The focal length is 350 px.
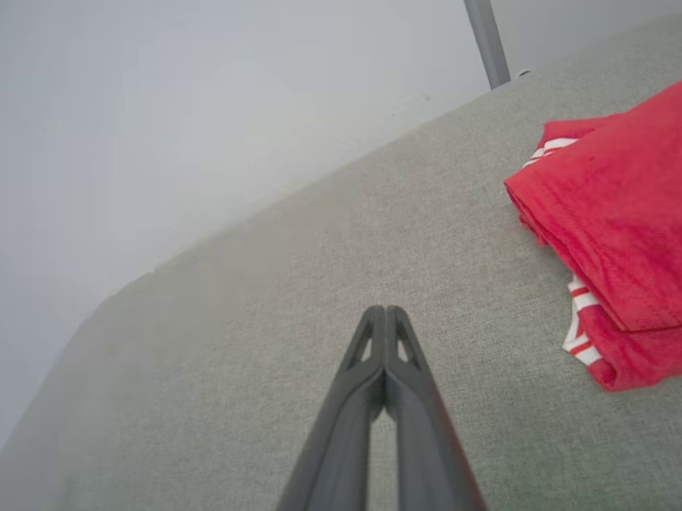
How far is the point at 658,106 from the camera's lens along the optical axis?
0.175 metres

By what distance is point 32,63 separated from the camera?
58.7 centimetres

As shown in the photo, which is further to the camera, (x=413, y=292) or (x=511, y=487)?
(x=413, y=292)

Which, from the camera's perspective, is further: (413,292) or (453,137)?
(453,137)

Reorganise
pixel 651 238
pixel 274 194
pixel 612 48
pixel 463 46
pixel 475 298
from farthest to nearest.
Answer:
1. pixel 274 194
2. pixel 463 46
3. pixel 612 48
4. pixel 475 298
5. pixel 651 238

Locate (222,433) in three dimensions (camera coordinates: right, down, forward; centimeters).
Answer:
(-9.0, 13.5, 27.5)

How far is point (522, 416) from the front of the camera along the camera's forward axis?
0.167 meters

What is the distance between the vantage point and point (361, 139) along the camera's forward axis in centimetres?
66.1

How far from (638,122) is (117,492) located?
0.474m

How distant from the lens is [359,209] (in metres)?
0.357

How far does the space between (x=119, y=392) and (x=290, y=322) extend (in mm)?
237

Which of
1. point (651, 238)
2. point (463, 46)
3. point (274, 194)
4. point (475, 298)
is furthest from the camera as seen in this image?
point (274, 194)

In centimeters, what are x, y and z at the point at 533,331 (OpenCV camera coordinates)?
(10.8, 4.3, 18.6)

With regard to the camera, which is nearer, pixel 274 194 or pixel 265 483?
pixel 265 483

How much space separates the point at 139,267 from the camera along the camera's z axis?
0.901m

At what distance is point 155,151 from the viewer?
0.693 meters

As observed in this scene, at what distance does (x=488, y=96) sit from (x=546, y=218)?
0.261 m

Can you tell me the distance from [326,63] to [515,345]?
1.800 feet

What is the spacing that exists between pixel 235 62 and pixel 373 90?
0.229 metres

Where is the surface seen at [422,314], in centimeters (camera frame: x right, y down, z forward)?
(5.5, 4.0, 23.2)

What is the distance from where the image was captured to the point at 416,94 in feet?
1.970

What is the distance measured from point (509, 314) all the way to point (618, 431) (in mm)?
77

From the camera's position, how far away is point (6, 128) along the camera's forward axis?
0.665 meters
